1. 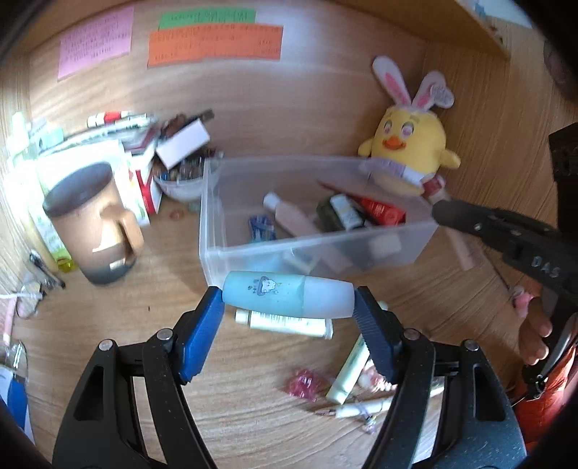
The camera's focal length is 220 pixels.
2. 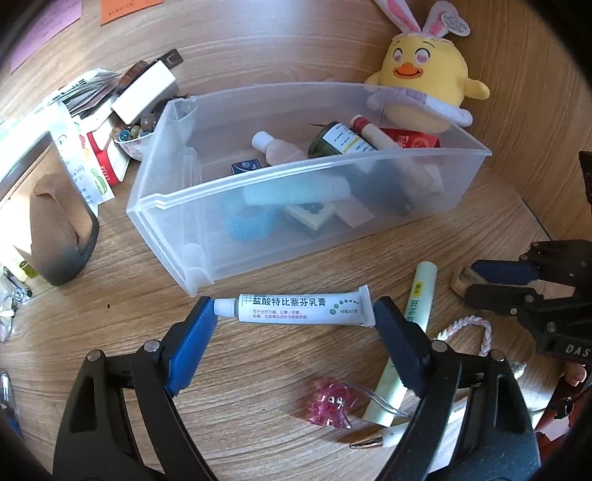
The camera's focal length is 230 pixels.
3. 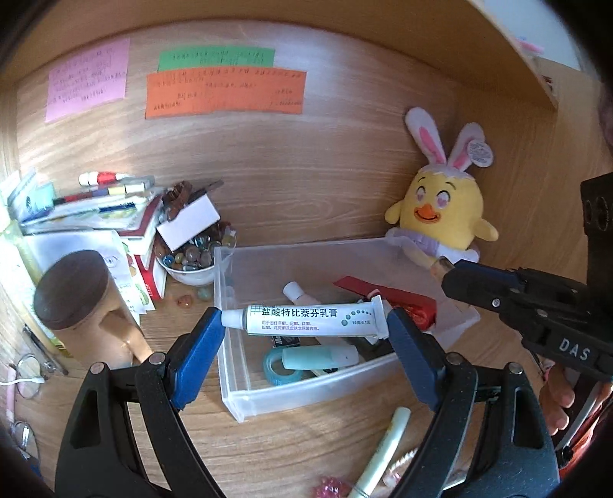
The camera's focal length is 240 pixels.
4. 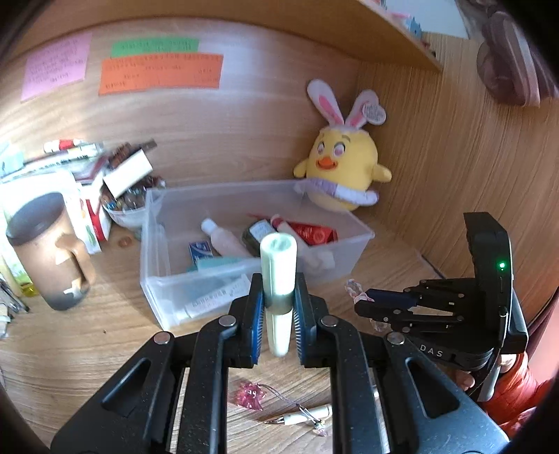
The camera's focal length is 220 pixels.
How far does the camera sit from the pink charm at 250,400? about 0.135m
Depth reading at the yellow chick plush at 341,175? about 0.367m
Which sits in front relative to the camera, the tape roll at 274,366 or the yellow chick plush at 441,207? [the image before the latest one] the tape roll
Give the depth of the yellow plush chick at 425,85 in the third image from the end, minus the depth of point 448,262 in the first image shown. -0.053m
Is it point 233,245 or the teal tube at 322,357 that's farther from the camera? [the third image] point 233,245
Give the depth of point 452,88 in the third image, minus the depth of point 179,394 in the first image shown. 0.265m
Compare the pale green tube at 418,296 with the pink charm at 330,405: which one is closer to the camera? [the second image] the pink charm
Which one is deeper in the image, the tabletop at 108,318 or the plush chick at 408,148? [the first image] the plush chick
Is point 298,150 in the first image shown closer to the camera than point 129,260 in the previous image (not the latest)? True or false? false
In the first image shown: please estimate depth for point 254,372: about 0.154m
